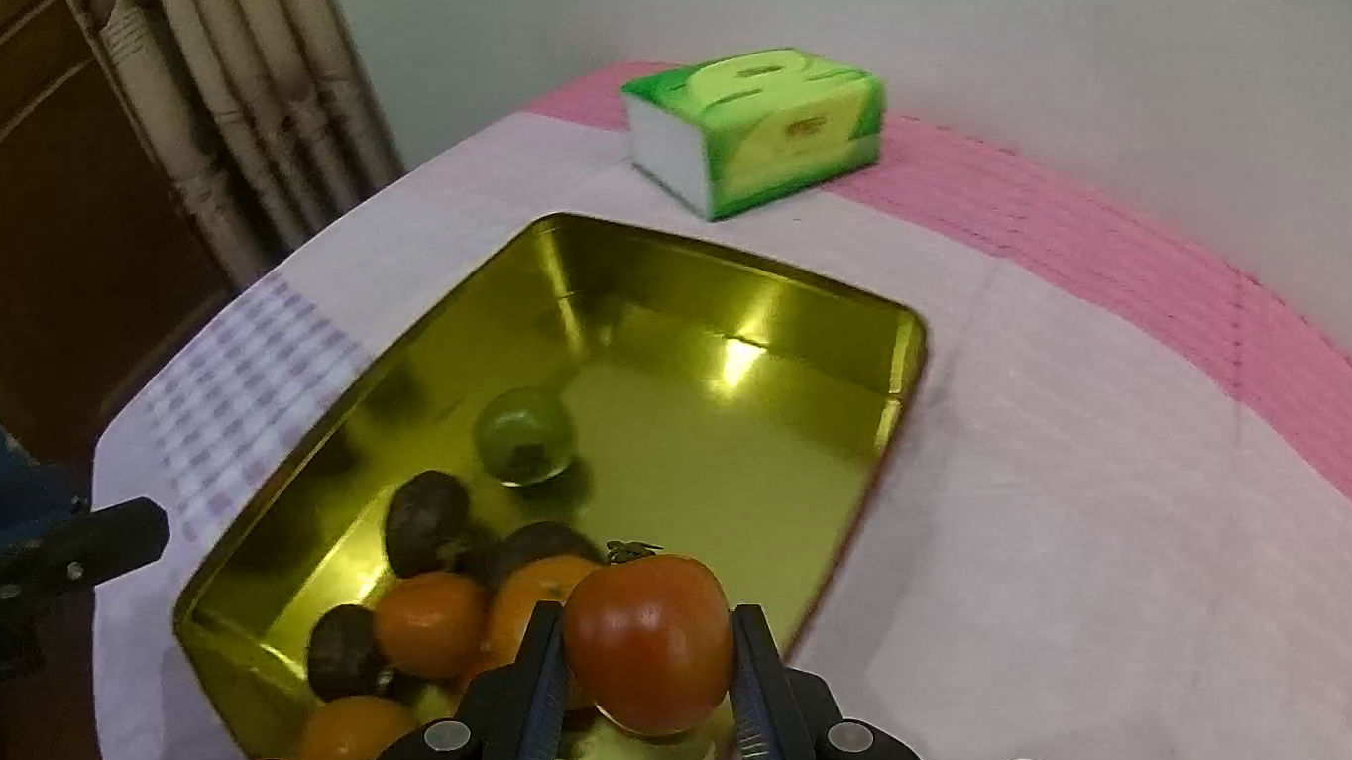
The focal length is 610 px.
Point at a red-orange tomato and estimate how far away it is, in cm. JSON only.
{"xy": [650, 647], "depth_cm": 10.0}
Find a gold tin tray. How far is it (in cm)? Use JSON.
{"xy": [732, 392], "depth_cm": 24.0}
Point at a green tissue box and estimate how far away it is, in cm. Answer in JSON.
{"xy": [738, 133], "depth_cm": 27.9}
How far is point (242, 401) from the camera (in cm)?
29.4
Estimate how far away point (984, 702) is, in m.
0.16
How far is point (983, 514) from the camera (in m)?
0.20
